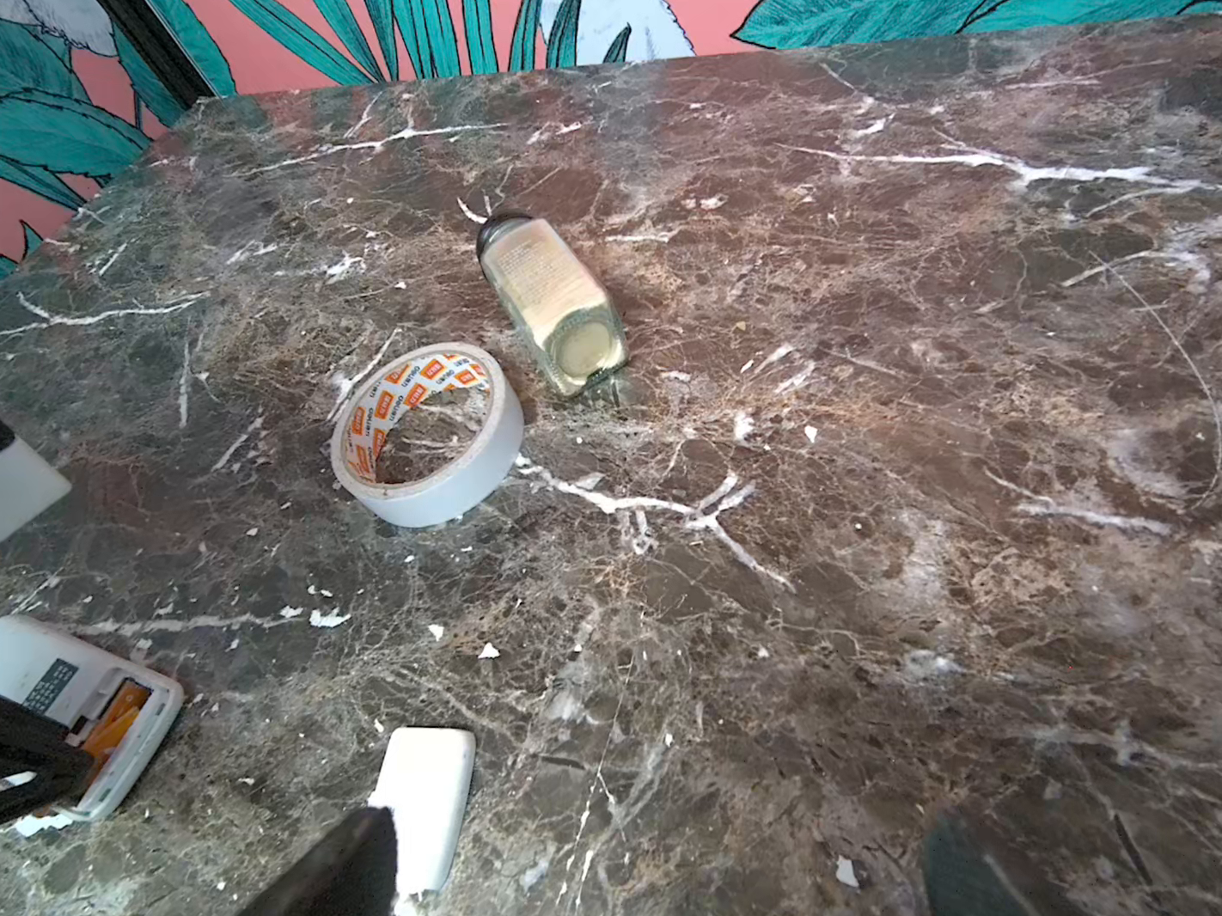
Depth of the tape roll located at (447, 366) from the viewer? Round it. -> 12 inches.
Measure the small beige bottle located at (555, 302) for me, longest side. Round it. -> 4 inches.
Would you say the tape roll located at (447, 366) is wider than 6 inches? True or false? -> False.
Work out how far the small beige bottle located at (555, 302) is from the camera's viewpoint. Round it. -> 11 inches.
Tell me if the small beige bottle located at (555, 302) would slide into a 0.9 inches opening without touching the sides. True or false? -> False.
